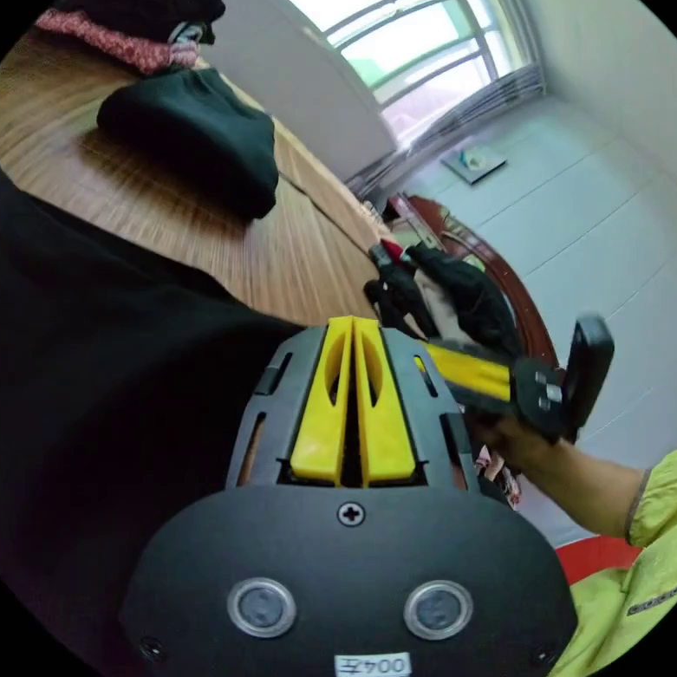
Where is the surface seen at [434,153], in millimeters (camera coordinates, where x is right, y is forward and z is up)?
(1065, 2127, 2059)

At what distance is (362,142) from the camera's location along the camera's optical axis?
1943mm

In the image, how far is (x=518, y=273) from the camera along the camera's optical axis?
60.48 inches

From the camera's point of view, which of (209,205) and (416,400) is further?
(209,205)

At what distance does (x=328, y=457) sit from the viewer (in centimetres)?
6.6

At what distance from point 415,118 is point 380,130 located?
48.1 centimetres

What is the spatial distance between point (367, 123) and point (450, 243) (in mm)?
1417

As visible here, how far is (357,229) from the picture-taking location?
105.0 cm

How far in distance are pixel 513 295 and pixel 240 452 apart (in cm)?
185.9

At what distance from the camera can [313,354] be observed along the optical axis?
9.8cm

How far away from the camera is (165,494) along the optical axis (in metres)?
0.090

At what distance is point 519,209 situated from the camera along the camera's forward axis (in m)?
1.551

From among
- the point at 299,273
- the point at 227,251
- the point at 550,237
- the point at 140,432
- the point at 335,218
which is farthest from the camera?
the point at 550,237

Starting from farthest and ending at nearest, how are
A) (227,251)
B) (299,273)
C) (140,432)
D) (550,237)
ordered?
(550,237)
(299,273)
(227,251)
(140,432)

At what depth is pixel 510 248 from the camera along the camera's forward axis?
62.67 inches

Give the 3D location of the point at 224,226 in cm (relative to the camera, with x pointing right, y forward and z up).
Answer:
(-14.5, 27.1, 13.9)

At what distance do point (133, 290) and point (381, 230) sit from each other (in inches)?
76.00

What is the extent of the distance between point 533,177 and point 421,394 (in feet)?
8.644

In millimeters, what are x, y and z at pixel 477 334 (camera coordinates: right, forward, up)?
(441, 704, 10)

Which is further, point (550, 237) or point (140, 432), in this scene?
point (550, 237)

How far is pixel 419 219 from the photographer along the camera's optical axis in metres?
1.962

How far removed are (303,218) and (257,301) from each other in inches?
14.29

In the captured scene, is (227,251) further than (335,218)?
No
